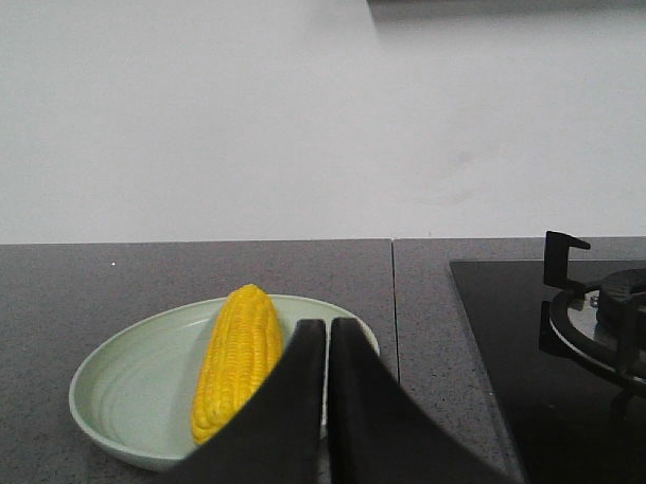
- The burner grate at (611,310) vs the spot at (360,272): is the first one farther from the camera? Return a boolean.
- false
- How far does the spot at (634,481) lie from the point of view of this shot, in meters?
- About 0.277 meters from the camera.
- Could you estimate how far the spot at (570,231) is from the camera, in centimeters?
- Roughly 66.5 centimeters.
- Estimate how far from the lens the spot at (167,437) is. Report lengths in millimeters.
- Around 318 millimeters.
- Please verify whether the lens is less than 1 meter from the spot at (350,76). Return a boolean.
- true
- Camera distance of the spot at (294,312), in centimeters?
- It's 42.7 centimeters away.
